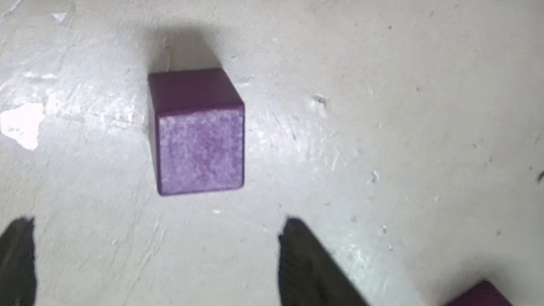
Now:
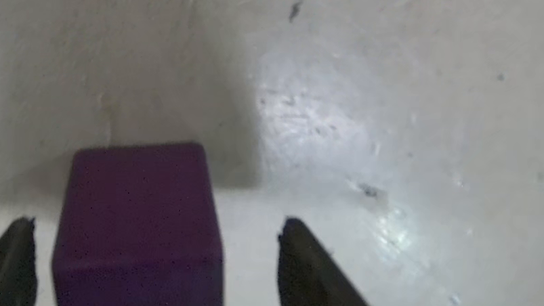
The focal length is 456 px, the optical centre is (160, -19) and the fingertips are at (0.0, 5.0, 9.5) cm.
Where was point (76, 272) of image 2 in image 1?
[167, 118]
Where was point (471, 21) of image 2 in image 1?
out of view
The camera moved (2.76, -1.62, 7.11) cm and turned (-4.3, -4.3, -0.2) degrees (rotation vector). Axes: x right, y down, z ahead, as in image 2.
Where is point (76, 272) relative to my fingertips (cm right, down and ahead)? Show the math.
In image 1: (167, 118)
Lens distortion: small
Corrected for the turn = (167, 118) rotated by (4.3, 4.3, 0.2) degrees = (200, 82)
Shift in y = 82 - 272 = -190 px
Pixels from centre = 82 - (-19) = 101 px
Depth = (focal length × move down - pixels from centre × move ahead) / shift = (456 × (-1.62) - 101 × 7.11) / (-190) = (-738.72 - 718.11) / (-190) = -1456.83 / (-190) = 7.7 cm
Right of the camera ≈ -1.4 cm
Down from the camera ≈ 4.6 cm
From the fingertips = (right, down, depth) - fingertips = (-1.4, 4.6, 7.7) - (0.0, 5.0, 9.5) = (-1.4, -0.4, -1.8) cm
Would closing now pinch that exact spot? maybe
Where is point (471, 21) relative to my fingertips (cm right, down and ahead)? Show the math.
In image 1: out of view, so can't triangulate
Depth ≈ 9.9 cm
Right of the camera = (x - centre x) × depth / focal length = (471 - 160) × 9.9 / 456 = 6.8 cm
Down from the camera = (y - centre y) × depth / focal length = (21 - (-19)) × 9.9 / 456 = 0.9 cm
From the fingertips = (right, down, depth) - fingertips = (6.8, 0.9, 9.9) - (0.0, 5.0, 9.5) = (6.8, -4.1, 0.4) cm
Would closing now pinch that exact spot? no
